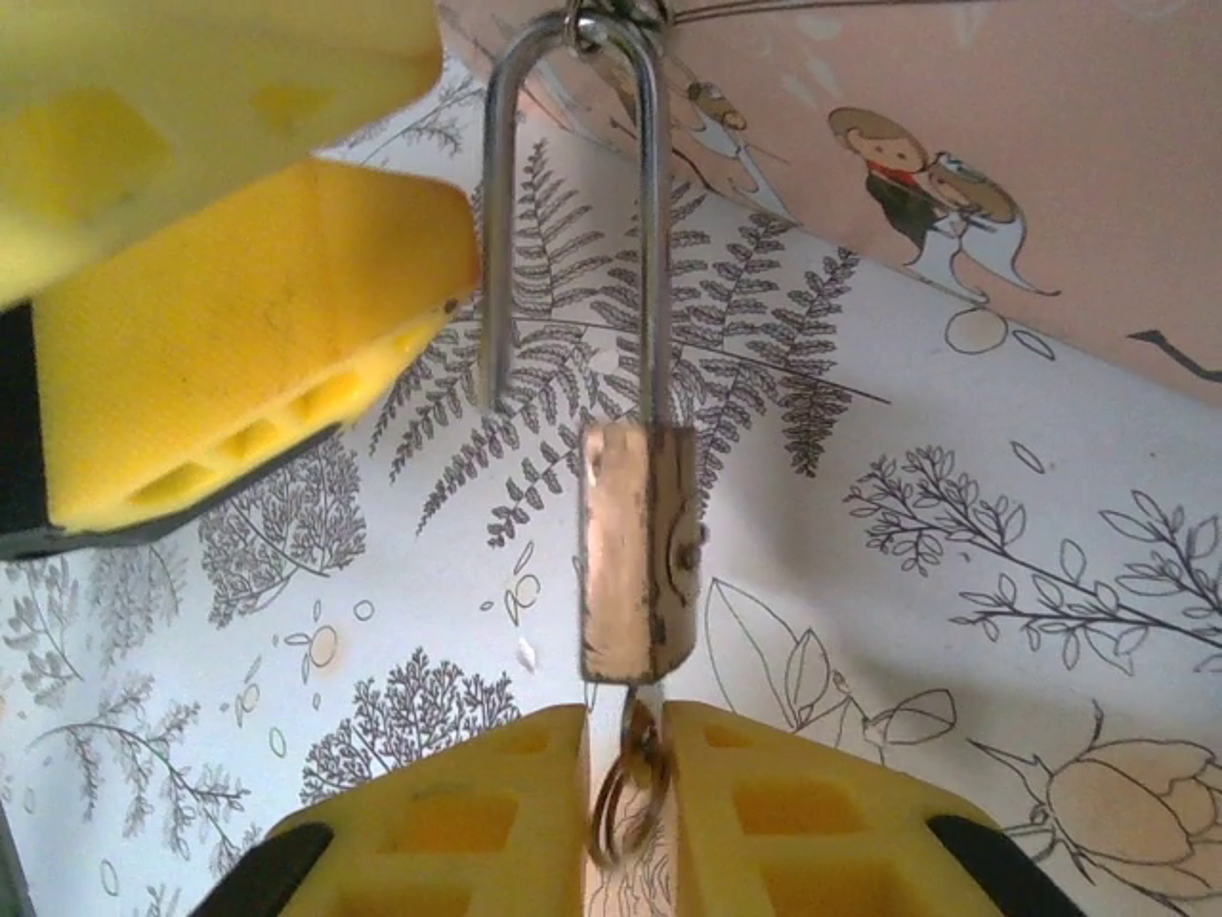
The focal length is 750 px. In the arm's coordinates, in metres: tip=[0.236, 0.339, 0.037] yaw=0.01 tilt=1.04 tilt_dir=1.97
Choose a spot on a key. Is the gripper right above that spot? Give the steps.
Key: at (640, 755)
Where the gripper would land: (625, 742)
Offset right in the image ≈ 0.001 m
Offset up in the image ≈ -0.001 m
Image right, in the arm's axes = (cos(yaw), sin(yaw)) = (cos(0.01), sin(0.01)) = (1.000, 0.010)
Image up, in the arm's axes = (-sin(yaw), cos(yaw)) = (-0.010, 1.000)
Move = offset right × image right + offset up × image up = 0.001 × (1.000, 0.010) + (-0.001) × (-0.010, 1.000) = (0.001, -0.001) m
New position = tip + move = (0.236, 0.339) + (0.001, -0.001) = (0.237, 0.338) m
Distance to move = √(0.001² + (-0.001)²) = 0.001 m
Lined up (within 0.02 m)? 0.001 < 0.02, so yes
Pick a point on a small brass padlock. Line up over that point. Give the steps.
Small brass padlock: at (640, 554)
Where the gripper would land: (625, 742)
Offset right in the image ≈ 0.015 m
Offset up in the image ≈ 0.015 m
Image right, in the arm's axes = (cos(yaw), sin(yaw)) = (cos(0.01), sin(0.01)) = (1.000, 0.010)
Image up, in the arm's axes = (-sin(yaw), cos(yaw)) = (-0.010, 1.000)
Move = offset right × image right + offset up × image up = 0.015 × (1.000, 0.010) + 0.015 × (-0.010, 1.000) = (0.015, 0.015) m
New position = tip + move = (0.236, 0.339) + (0.015, 0.015) = (0.251, 0.354) m
Distance to move = √(0.015² + 0.015²) = 0.021 m
Lined up to begin with (within 0.02 m)? 0.021 ≥ 0.02, so no
